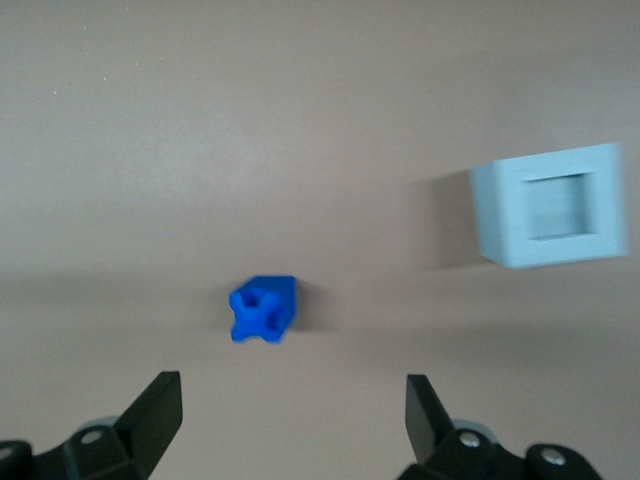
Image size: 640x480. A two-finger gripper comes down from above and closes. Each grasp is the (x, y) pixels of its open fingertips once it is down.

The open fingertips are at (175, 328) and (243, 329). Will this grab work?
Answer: No

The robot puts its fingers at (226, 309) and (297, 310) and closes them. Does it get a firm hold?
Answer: Yes

